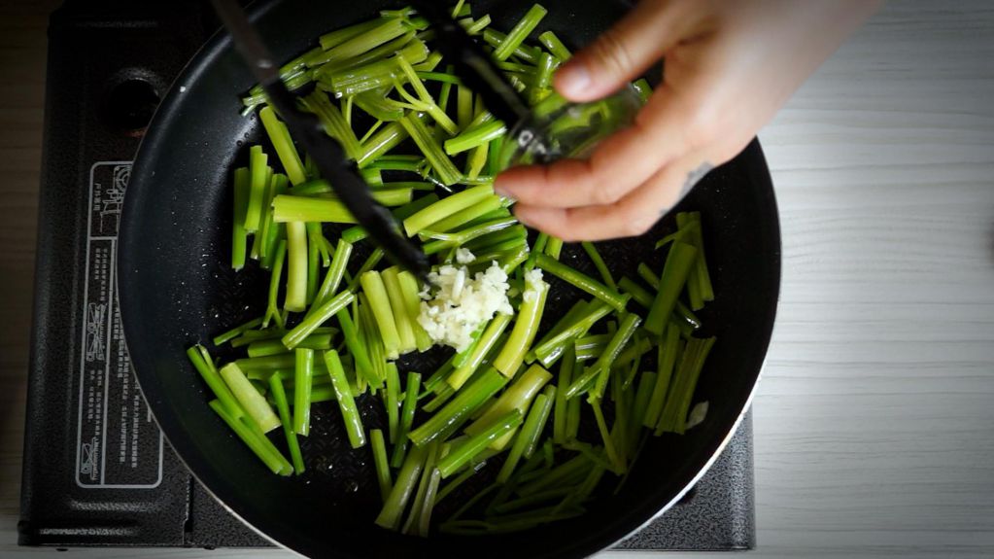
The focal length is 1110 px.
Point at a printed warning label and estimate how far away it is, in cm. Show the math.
Pixel: (109, 361)
Opposite edges: (99, 161), (118, 486)
Apparent size = √((118 − 99)² + (486 − 161)²) = 326 px
True size ≈ 15.0 cm
Distance = focal length × true size / apparent size = 1110 × 15.0 / 326 = 51.1 cm
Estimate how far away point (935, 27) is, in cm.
56.0
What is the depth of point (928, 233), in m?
0.551
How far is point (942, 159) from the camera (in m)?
0.554
